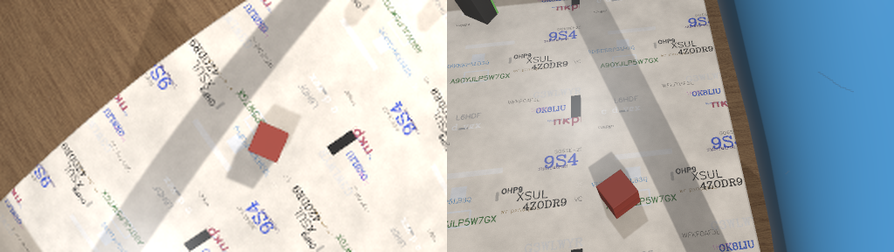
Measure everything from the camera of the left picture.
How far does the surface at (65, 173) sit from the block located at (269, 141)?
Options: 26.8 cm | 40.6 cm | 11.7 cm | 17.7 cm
26.8 cm
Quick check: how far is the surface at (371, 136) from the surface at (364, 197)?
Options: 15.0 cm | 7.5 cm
7.5 cm
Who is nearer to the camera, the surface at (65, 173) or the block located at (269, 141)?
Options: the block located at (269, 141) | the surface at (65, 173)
the block located at (269, 141)
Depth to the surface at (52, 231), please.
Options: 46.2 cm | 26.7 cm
46.2 cm
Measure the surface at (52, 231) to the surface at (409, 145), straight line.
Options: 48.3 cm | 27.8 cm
48.3 cm
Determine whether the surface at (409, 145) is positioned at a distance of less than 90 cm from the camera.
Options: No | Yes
Yes
